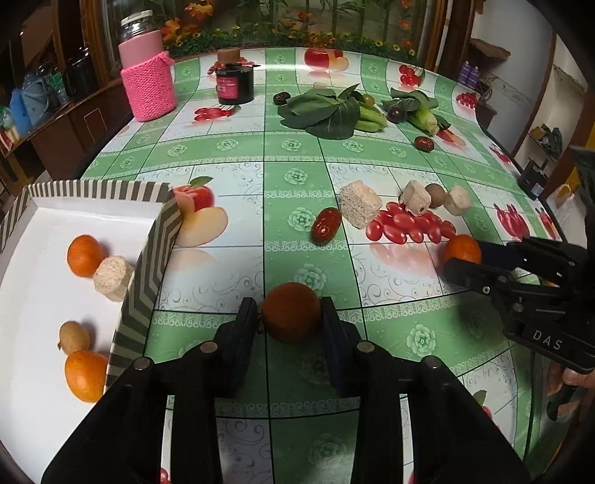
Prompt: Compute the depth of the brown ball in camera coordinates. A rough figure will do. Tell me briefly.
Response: 17 centimetres, roughly.

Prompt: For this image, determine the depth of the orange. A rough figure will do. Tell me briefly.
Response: 10 centimetres.

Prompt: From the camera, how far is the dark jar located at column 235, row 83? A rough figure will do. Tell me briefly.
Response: It's 26 centimetres away.

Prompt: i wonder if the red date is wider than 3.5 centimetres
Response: No

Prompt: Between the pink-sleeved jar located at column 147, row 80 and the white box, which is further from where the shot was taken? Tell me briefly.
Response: The pink-sleeved jar is further.

